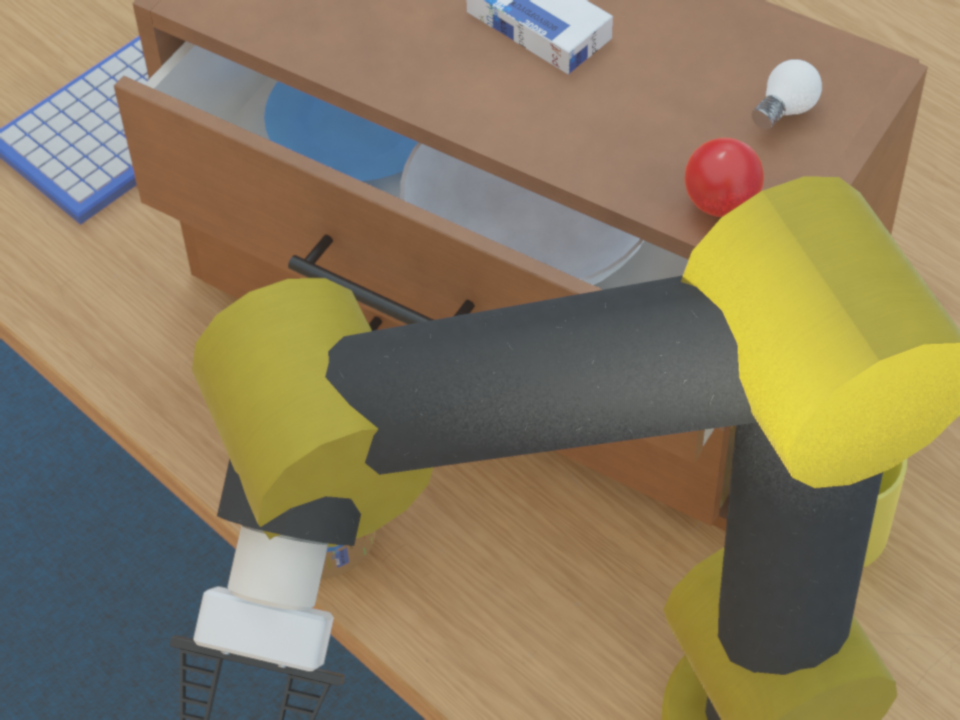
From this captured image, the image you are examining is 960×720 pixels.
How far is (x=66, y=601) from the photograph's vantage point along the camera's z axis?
7.472 ft

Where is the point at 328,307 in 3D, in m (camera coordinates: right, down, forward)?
(-0.088, -0.031, 1.181)

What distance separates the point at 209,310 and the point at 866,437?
0.769 m

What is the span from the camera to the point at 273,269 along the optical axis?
1.577 meters

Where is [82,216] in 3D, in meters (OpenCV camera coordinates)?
(-0.335, -0.121, 1.709)

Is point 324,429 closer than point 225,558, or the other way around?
point 324,429

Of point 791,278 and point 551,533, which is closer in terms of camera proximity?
point 791,278

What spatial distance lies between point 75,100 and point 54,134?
0.043 meters

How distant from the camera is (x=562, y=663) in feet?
4.781

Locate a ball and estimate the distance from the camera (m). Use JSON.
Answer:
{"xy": [723, 176], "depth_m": 1.267}

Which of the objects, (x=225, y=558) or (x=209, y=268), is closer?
(x=209, y=268)

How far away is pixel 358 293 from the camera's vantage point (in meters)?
1.371

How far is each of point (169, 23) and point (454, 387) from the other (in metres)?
0.465

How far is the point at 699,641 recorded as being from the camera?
4.281ft

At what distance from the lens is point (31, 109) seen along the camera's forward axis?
70.02 inches

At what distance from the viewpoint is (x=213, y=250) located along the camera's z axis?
1.606 meters

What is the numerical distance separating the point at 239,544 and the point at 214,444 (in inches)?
15.96

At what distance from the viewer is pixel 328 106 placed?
156.1 cm
